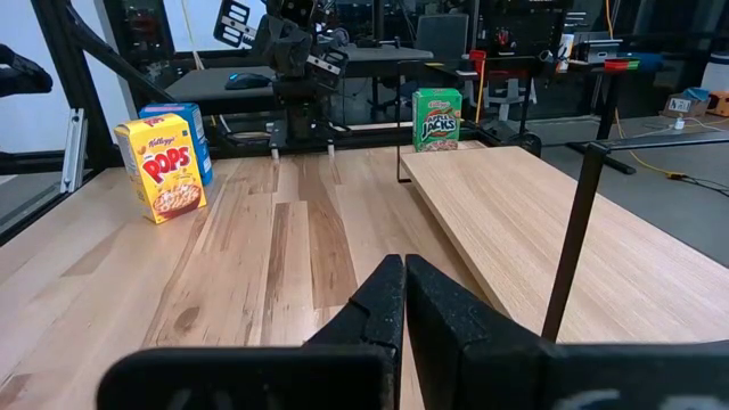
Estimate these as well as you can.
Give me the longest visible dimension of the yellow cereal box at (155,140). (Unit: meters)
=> 0.128m.
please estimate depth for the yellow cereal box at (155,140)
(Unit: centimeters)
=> 45.0cm.
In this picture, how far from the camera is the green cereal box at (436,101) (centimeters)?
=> 61.1cm.
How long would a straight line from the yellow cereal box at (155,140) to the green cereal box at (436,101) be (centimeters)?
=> 41.6cm.
